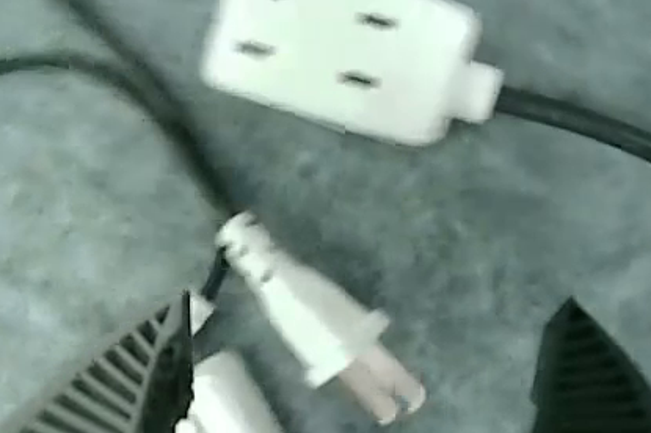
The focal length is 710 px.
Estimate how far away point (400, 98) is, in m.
0.137
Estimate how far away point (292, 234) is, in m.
0.162
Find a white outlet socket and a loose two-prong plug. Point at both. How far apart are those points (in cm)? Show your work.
White outlet socket: at (341, 46), depth: about 13.9 cm
Loose two-prong plug: at (317, 327), depth: about 14.0 cm
Offset in the image plane: about 5.5 cm
Depth offset = 14.0 - 13.9 = 0.1 cm
Straight-line distance = sqrt(offset in the image plane^2 + depth offset^2) = sqrt(5.5^2 + 0.1^2) = 5.5 cm
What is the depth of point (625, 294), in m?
0.147
